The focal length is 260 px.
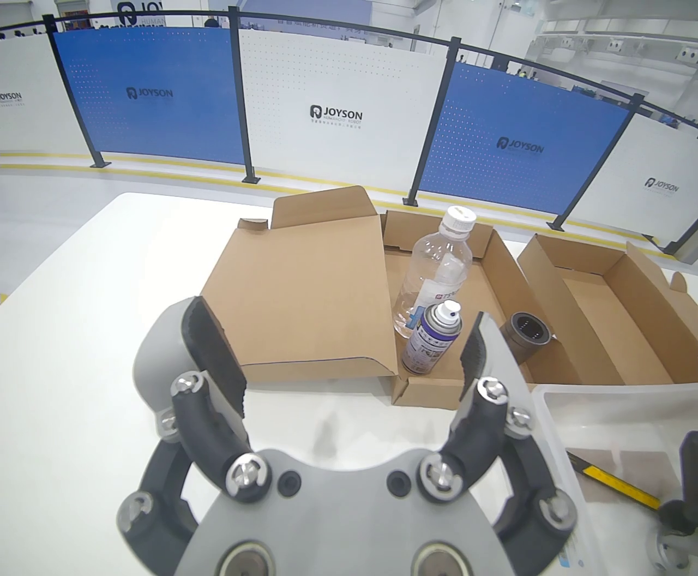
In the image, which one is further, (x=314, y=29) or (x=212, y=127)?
(x=212, y=127)

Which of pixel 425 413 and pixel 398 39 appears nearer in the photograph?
pixel 425 413

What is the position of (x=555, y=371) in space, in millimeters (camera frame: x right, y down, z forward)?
(264, 90, 313)

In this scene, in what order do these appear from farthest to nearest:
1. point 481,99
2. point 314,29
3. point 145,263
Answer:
point 481,99 → point 314,29 → point 145,263

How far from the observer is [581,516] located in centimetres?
16.6

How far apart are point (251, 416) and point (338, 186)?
7.658 feet

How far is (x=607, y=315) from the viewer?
1.485 ft

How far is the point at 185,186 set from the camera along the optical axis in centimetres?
214.6

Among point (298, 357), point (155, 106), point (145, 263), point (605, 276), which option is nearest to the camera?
point (298, 357)

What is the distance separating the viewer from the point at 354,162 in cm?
218.5

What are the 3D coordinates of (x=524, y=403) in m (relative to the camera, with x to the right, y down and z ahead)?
(0.060, 0.034, 0.083)

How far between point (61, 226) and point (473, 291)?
2.61 meters

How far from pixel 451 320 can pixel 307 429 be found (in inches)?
7.45

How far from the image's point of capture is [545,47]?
199.8 centimetres

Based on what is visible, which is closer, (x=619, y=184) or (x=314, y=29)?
(x=314, y=29)

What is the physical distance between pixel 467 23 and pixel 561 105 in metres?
0.95

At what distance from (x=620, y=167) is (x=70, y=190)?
15.036ft

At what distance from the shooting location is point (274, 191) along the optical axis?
2.21 m

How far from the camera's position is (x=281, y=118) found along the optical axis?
1984mm

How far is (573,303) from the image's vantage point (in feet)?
1.22

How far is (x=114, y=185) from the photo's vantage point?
2115mm

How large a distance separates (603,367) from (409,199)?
224.1cm

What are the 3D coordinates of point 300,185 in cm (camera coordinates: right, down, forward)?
(-37.4, -99.3, 226.6)
